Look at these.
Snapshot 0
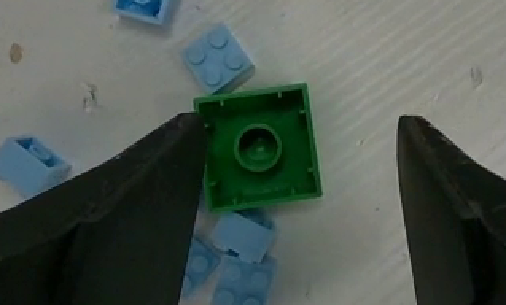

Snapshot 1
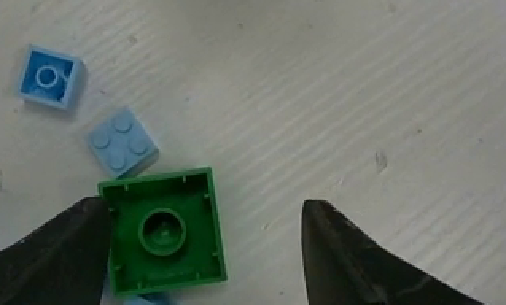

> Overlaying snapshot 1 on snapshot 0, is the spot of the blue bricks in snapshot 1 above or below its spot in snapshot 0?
below
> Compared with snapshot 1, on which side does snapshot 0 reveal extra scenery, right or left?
left
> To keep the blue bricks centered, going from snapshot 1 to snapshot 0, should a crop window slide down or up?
up
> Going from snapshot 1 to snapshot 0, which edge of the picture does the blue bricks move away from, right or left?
left
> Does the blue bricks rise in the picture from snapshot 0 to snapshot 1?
no
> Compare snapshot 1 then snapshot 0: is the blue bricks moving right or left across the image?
right
